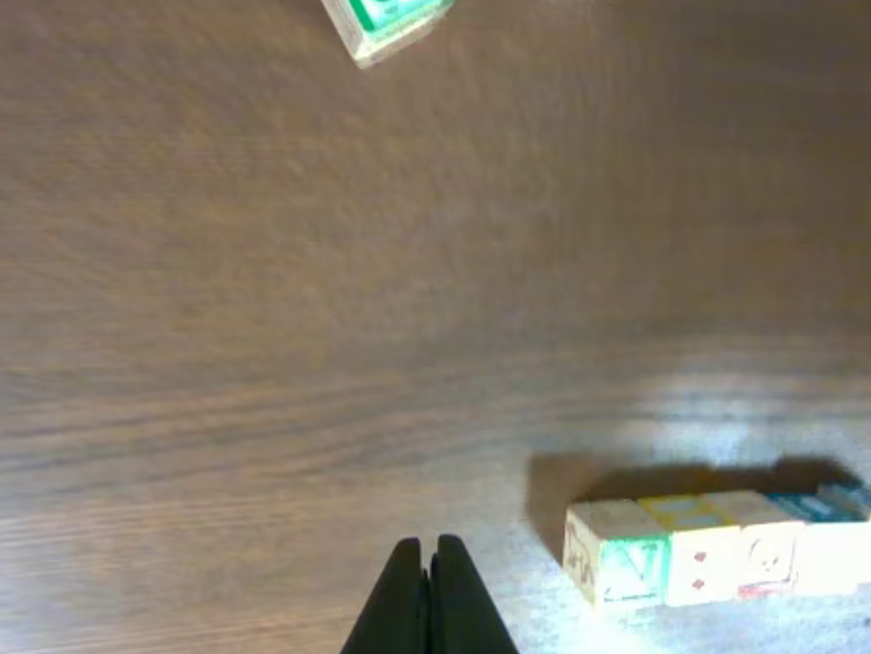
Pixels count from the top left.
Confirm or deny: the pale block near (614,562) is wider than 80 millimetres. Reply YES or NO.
NO
